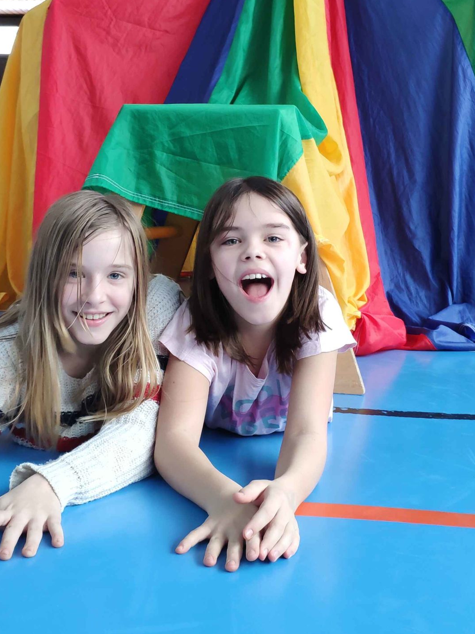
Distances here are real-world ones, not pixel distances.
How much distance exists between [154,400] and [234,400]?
0.18 meters

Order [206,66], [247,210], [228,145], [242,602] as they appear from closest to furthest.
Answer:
[242,602] < [247,210] < [228,145] < [206,66]

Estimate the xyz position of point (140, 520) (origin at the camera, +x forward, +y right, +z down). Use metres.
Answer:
(1.07, -0.12, 0.26)

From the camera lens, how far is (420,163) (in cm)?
271

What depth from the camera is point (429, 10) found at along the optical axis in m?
2.66

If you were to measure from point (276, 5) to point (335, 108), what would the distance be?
388 millimetres

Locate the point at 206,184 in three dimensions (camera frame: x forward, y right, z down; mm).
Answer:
(1796, -68, -291)

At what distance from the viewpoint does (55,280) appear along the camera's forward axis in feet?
3.82

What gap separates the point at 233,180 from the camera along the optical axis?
1.25m

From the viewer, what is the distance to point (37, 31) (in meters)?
2.68

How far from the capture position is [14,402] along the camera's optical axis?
119 centimetres

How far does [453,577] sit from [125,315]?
58 centimetres

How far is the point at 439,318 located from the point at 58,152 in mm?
1273

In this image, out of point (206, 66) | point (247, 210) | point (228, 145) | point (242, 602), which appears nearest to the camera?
point (242, 602)

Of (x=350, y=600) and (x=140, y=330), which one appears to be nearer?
(x=350, y=600)

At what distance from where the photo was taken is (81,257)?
3.82ft

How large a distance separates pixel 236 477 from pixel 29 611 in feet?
1.54

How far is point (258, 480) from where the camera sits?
3.29 feet

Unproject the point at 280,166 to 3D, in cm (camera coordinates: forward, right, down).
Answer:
(181, 10, -34)

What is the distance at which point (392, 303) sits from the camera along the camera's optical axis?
8.88 feet

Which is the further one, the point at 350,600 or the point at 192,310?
the point at 192,310

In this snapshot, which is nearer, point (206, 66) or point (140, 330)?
point (140, 330)

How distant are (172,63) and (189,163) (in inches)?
35.8
